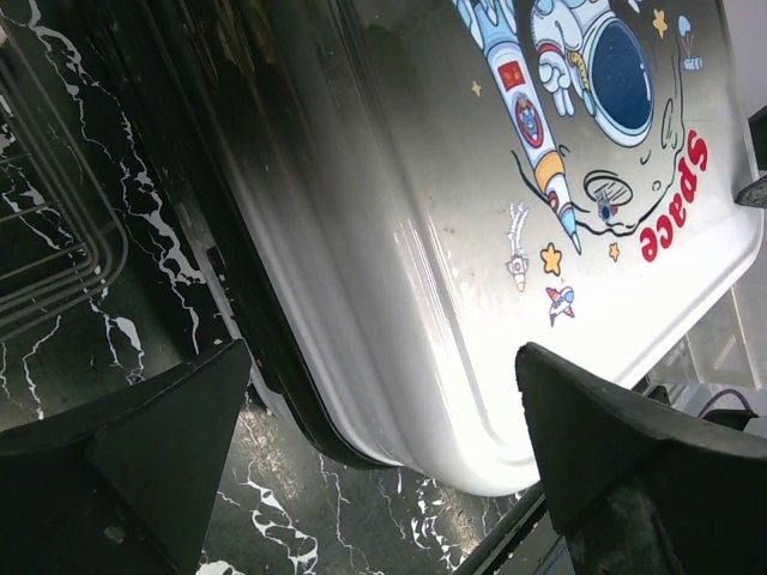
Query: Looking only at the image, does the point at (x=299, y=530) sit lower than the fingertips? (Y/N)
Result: Y
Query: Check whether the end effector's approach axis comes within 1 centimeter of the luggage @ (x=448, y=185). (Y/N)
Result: N
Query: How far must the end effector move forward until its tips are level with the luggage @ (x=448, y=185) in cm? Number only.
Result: 7.4
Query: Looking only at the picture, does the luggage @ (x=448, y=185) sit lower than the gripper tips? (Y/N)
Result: N
